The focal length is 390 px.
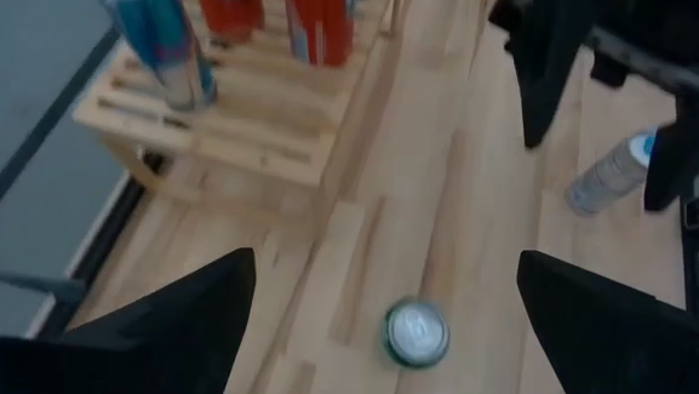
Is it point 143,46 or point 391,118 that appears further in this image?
point 391,118

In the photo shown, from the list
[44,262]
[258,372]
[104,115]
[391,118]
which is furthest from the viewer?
[44,262]

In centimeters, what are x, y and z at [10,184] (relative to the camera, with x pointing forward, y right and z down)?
(147.6, -125.3, -4.4)

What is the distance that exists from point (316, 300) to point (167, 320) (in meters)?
0.427

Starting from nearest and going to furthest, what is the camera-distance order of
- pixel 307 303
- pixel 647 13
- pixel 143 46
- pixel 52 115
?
pixel 647 13, pixel 143 46, pixel 307 303, pixel 52 115

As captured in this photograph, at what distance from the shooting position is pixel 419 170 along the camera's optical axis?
558 millimetres

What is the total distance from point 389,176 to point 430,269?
0.142 meters

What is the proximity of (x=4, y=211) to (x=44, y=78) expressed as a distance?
616 mm

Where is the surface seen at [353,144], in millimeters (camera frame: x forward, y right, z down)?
(573, 6, -75)

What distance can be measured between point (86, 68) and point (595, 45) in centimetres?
201.4

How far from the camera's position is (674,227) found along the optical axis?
0.530 metres

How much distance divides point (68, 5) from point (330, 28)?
2123 millimetres

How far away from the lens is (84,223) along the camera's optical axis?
1.409 m

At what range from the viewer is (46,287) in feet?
1.486

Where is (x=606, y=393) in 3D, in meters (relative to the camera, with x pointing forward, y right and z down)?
(0.075, 0.051, 0.039)

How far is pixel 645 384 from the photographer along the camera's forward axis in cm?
6.6

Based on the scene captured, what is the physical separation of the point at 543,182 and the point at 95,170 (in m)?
1.564

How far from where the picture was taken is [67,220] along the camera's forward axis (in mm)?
1414

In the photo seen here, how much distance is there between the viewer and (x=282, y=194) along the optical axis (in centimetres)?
53.6

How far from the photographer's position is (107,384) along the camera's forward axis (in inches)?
2.02

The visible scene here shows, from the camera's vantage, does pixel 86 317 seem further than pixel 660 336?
Yes

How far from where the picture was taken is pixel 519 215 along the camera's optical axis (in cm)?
53.2

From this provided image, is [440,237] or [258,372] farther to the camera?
[440,237]
